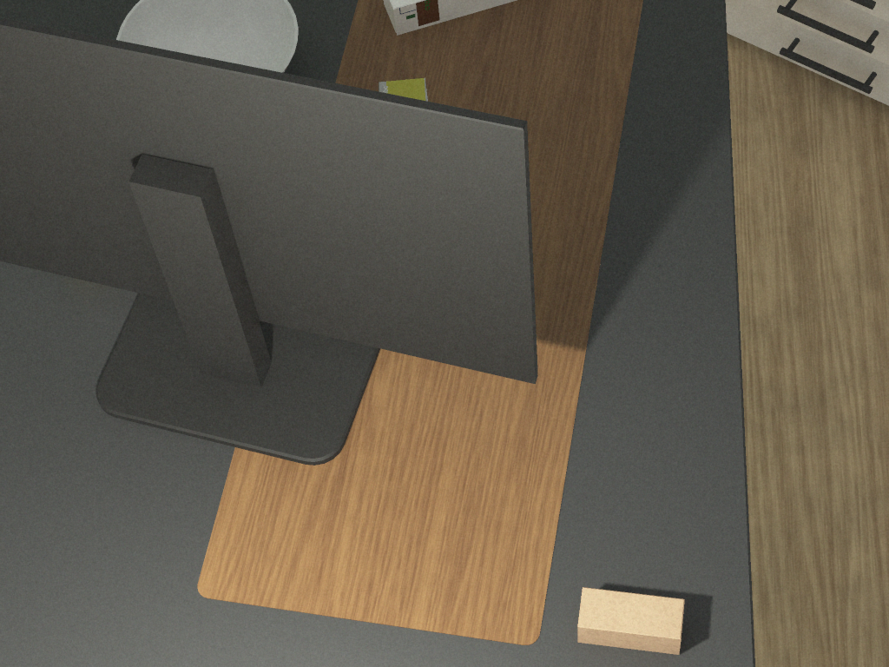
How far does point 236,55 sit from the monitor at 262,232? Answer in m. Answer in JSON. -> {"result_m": 0.41}
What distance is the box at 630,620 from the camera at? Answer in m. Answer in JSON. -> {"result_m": 1.28}
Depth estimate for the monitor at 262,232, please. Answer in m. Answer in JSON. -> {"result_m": 1.27}
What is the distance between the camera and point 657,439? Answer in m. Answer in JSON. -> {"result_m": 1.40}
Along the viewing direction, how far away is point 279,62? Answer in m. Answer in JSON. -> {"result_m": 1.61}
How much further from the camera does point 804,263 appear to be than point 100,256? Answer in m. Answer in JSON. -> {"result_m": 0.98}
